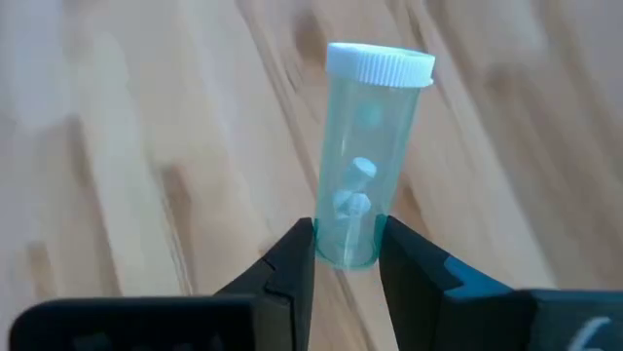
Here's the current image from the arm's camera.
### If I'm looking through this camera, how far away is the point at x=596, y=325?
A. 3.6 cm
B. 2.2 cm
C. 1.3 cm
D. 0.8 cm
A

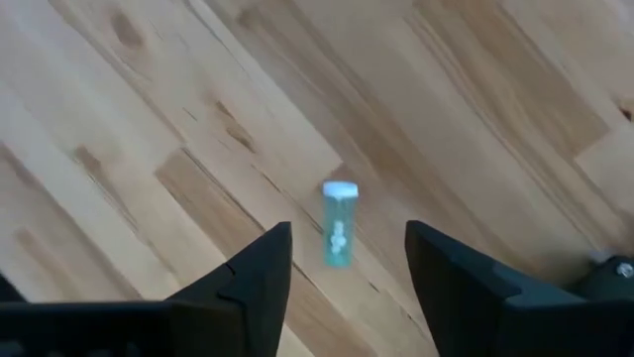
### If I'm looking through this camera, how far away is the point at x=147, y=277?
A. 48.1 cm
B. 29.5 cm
B

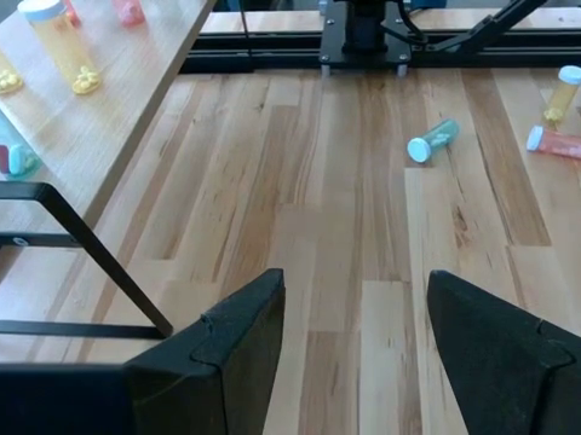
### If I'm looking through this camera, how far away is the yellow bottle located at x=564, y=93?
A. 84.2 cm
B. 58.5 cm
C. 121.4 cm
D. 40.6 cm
D

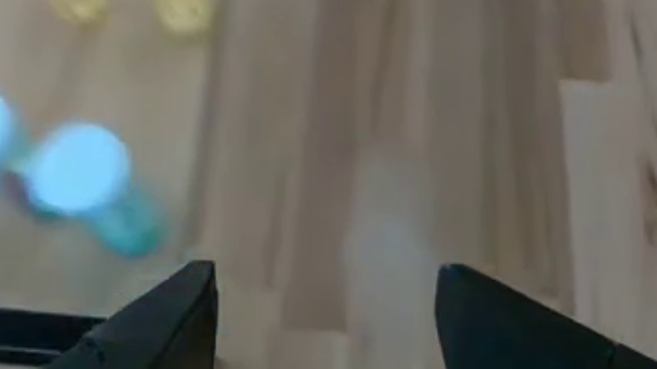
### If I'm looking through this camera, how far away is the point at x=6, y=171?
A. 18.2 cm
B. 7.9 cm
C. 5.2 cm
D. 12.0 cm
A

